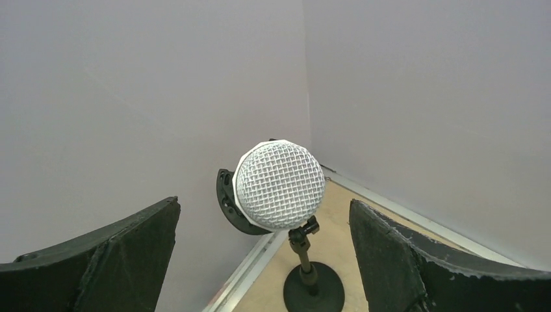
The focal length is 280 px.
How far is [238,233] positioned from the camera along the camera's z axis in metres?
0.54

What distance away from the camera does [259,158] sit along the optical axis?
0.13 m

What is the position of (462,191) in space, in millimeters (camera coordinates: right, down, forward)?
(309, 55, 467)

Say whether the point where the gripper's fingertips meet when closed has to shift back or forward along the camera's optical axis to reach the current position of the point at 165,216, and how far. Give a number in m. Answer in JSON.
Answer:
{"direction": "back", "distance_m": 0.022}

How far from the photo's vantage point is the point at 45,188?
0.803 ft

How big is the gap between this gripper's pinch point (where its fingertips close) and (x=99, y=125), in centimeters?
20.3

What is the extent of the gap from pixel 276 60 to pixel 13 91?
0.31m

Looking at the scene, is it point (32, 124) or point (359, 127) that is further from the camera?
point (359, 127)

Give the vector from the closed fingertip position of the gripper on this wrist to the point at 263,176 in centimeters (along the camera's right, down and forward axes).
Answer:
(0.0, -1.6, -1.9)

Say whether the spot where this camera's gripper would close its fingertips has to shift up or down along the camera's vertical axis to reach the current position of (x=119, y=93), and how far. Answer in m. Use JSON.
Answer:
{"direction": "up", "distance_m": 0.086}

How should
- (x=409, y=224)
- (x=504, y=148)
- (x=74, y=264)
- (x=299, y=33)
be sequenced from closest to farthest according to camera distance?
(x=74, y=264), (x=504, y=148), (x=299, y=33), (x=409, y=224)

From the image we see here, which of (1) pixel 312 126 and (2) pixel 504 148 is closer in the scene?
(2) pixel 504 148

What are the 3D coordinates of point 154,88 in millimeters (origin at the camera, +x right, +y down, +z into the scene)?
(-130, -73, 288)

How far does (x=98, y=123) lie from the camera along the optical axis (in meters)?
0.26

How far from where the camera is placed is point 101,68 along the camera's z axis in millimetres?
240

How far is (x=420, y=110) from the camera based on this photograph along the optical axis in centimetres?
41.6

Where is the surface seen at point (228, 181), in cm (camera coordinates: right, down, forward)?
(-5.3, 2.3, 28.7)

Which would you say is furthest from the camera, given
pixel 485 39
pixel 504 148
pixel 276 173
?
pixel 504 148

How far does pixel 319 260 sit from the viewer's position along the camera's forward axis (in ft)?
1.78

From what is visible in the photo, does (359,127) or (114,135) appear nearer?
(114,135)

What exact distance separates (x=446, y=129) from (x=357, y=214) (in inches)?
13.87

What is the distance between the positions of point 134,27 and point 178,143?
13.7cm

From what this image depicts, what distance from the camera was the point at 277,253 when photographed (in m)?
0.56

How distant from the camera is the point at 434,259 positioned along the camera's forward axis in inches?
2.86

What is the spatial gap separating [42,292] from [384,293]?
9.9cm

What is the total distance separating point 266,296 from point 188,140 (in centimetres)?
33.7

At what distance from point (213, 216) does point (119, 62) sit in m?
0.28
